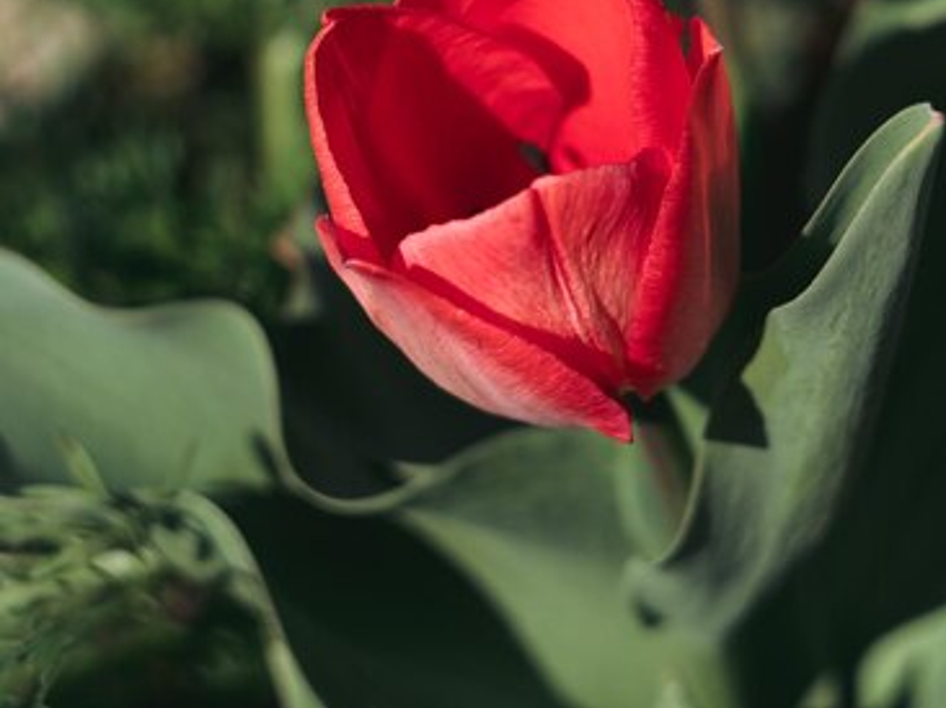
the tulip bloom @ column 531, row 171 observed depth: 20 inches.
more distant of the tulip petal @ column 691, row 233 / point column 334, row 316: Point column 334, row 316.
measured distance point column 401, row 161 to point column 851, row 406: 3 inches.
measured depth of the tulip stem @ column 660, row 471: 21 inches.
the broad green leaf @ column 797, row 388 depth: 20 inches.
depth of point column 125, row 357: 22 inches.
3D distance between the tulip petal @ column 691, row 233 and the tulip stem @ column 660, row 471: 3 inches.
